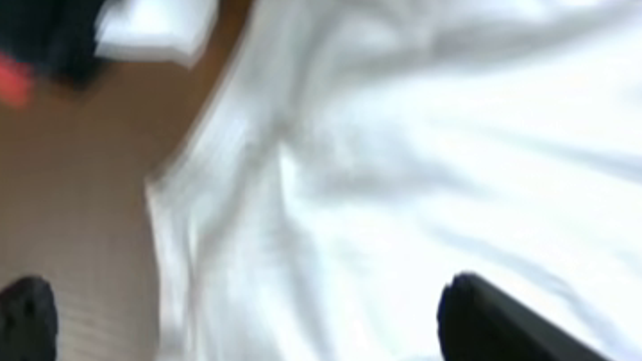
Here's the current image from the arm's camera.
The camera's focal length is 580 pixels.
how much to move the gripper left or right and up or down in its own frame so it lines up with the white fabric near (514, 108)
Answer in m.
Right: 0.131m, down: 0.058m
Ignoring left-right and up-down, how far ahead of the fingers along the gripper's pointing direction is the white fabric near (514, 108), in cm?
18.6cm
